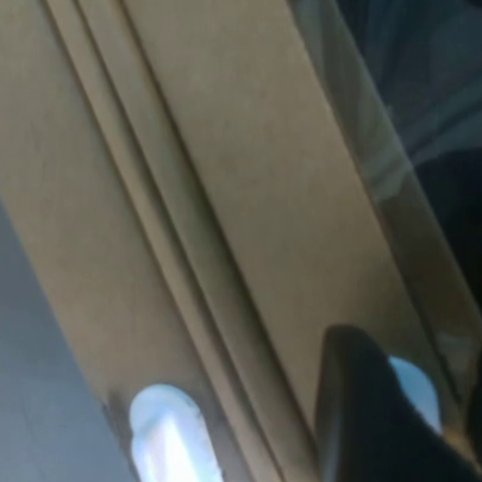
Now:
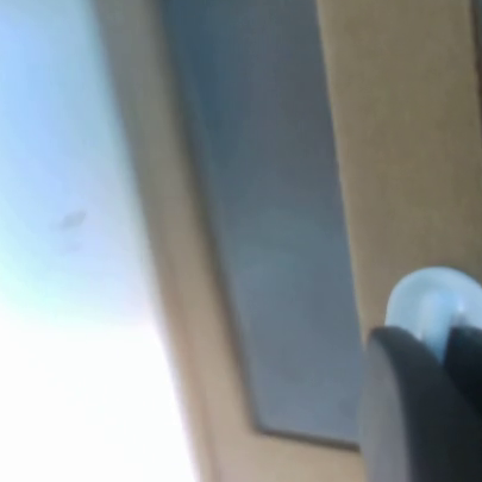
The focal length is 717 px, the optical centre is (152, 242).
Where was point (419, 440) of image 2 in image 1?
on the gripper
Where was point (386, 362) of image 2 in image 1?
on the gripper
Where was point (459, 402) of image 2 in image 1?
on the gripper
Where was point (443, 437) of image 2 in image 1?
on the gripper
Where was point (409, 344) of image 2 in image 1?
on the gripper
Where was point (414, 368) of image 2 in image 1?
on the gripper
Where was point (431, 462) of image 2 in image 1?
on the gripper
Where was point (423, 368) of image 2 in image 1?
on the gripper
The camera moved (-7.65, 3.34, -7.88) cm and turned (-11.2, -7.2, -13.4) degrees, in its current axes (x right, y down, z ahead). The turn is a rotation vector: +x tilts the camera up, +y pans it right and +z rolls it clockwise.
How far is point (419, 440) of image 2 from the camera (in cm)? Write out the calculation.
Match in image 1: it moves with the camera, so can't triangulate
Estimated depth ≈ 8.1 cm
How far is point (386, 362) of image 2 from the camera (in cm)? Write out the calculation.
Match in image 1: it moves with the camera, so can't triangulate
Estimated depth ≈ 10.7 cm
